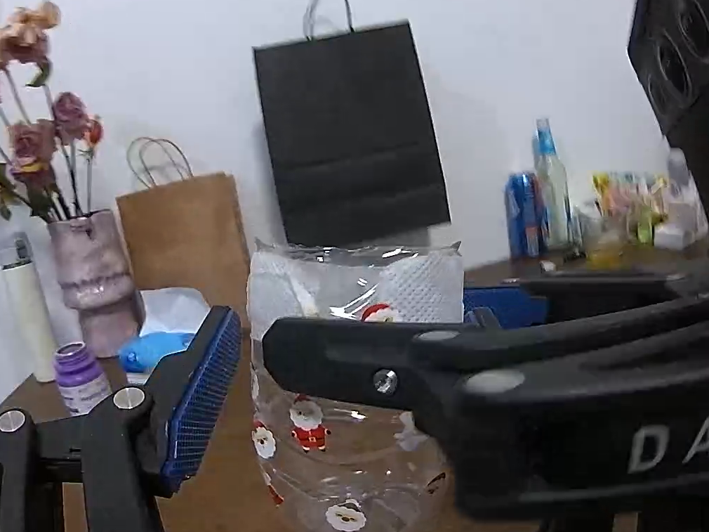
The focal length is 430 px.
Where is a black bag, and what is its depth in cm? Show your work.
Location: (345, 107)
Edges: (265, 128), (425, 96)
Size in pixels = √((425 − 265)² + (128 − 96)²) = 163 px
Real size ≈ 24.6 cm
Depth = focal length × real size ÷ size in pixels = 430 × 24.6 ÷ 163 = 64.9 cm
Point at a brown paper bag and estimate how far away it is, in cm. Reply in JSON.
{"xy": [184, 237], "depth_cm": 67.3}
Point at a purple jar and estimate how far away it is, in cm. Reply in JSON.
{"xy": [79, 377], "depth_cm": 38.8}
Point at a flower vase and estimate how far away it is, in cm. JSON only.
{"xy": [91, 266], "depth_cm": 59.4}
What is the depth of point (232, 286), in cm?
67.8
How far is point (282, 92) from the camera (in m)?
0.629
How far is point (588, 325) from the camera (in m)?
0.068
